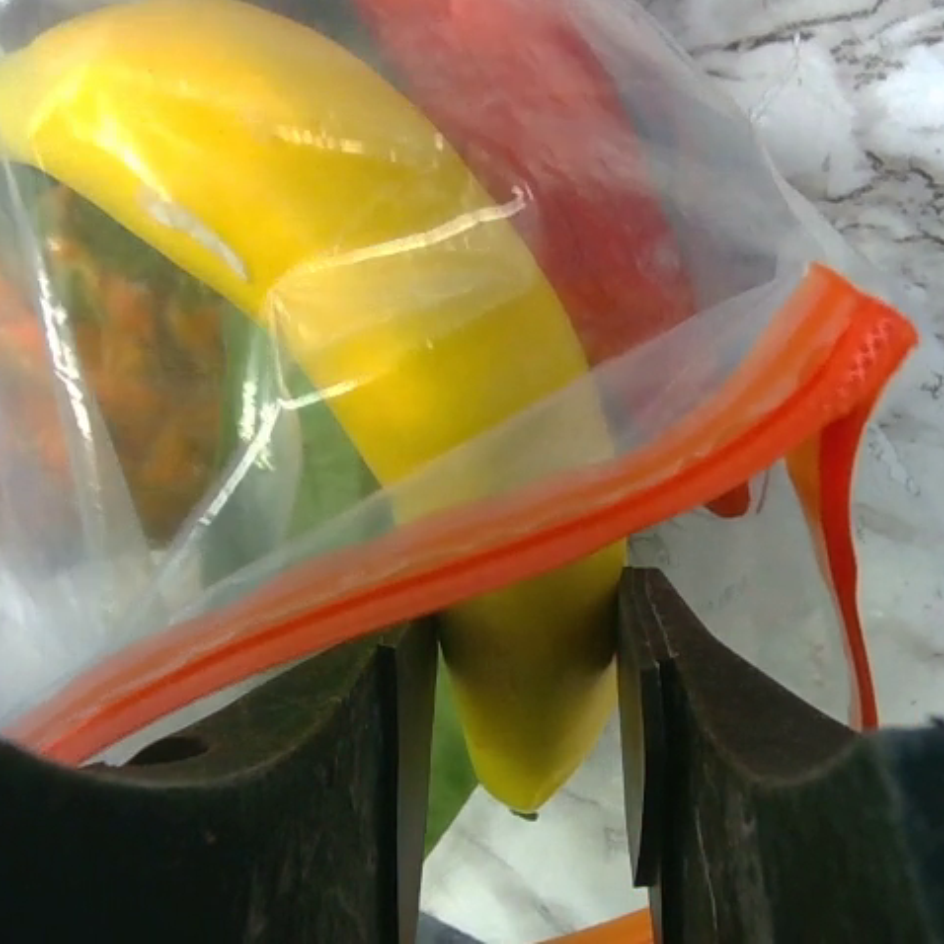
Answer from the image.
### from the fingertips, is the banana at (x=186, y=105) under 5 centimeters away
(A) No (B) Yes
A

